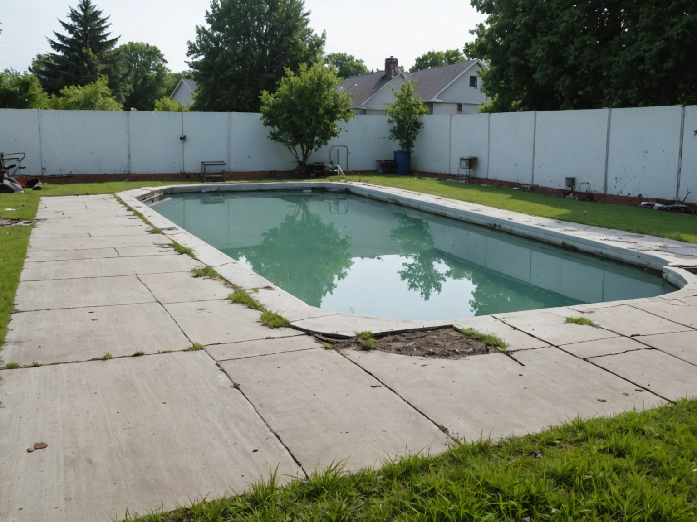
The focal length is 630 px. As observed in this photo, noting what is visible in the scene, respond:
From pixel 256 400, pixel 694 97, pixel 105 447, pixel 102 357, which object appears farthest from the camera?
pixel 694 97

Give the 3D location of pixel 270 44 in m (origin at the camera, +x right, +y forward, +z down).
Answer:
(-4.46, 36.41, -12.47)

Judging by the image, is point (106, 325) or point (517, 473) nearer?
point (517, 473)

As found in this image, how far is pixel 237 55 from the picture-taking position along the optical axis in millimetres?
35126

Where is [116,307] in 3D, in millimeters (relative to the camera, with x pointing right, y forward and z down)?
(-1724, 4763, 346)

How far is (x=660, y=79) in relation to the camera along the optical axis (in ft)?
50.1

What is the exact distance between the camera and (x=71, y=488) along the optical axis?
2265 mm

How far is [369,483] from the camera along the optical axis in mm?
2274

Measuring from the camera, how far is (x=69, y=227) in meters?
8.82

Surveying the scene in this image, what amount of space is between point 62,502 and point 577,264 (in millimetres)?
6823

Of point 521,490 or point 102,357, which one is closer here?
point 521,490

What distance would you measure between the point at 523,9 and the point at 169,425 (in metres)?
19.2

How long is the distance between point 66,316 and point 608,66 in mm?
15867

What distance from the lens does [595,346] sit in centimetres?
392

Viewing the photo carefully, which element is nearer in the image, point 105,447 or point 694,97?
point 105,447

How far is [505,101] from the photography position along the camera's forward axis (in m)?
20.8

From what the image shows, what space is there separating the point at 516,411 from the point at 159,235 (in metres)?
6.35

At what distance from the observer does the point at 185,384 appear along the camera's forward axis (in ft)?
10.7

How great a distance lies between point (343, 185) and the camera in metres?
16.6

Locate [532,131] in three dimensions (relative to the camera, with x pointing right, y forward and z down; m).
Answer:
(4.51, 15.24, -3.18)

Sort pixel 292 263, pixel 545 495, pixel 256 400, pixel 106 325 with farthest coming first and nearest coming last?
pixel 292 263 → pixel 106 325 → pixel 256 400 → pixel 545 495

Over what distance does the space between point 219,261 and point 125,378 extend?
11.0 feet

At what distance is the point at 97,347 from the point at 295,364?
4.08 feet
